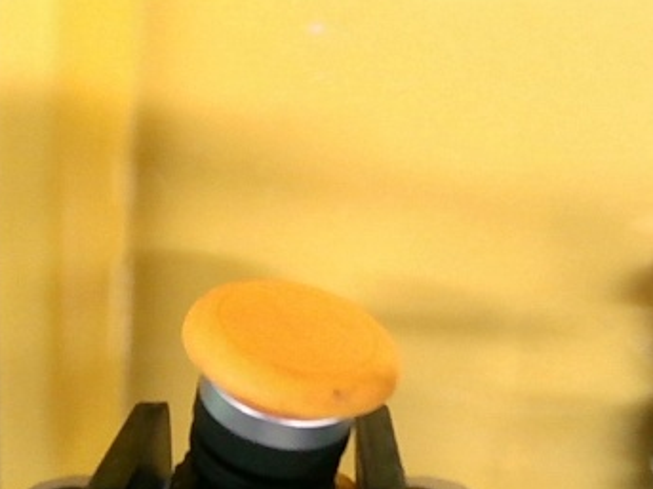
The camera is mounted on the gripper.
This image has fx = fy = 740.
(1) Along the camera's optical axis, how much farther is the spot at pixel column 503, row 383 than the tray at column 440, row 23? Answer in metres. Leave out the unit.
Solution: 0.032
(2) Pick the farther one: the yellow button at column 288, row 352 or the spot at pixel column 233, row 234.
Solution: spot at pixel column 233, row 234
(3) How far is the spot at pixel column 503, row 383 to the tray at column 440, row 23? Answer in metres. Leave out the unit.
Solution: 0.097
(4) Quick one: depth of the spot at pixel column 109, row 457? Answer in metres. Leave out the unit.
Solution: 0.137
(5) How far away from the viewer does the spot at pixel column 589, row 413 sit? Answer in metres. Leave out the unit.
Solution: 0.207
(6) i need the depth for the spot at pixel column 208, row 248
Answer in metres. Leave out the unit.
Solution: 0.190
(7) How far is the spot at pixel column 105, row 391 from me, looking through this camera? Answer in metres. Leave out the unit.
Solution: 0.190
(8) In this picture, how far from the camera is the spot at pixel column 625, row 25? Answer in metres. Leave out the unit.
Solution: 0.173
